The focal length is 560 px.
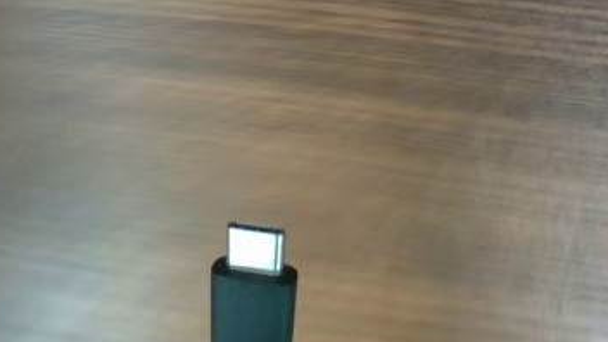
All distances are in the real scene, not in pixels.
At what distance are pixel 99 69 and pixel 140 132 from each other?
0.019m

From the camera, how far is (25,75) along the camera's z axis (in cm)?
14.2

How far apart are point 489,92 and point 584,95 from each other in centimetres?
2.2

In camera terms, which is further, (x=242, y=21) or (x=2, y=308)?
(x=2, y=308)

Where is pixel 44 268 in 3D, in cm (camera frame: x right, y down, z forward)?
(-7.6, 2.8, 15.5)

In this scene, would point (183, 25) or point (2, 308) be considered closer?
point (183, 25)

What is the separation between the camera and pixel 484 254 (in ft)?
0.493

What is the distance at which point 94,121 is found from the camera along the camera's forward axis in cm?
14.4

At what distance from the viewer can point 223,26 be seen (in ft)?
0.452

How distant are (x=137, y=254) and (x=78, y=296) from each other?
0.024 m

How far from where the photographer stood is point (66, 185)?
0.149 m

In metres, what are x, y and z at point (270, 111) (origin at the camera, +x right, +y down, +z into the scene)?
(-0.009, -0.015, 0.143)

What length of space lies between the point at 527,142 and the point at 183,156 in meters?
0.086

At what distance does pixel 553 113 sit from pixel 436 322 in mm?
61

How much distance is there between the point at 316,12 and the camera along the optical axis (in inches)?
5.38

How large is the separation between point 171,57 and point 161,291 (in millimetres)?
65

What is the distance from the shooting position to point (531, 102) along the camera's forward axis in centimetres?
14.0

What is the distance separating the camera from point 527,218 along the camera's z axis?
5.81 inches

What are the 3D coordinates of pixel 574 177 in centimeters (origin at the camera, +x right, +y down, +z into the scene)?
(6.6, 0.2, 14.4)

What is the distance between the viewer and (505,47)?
0.138m
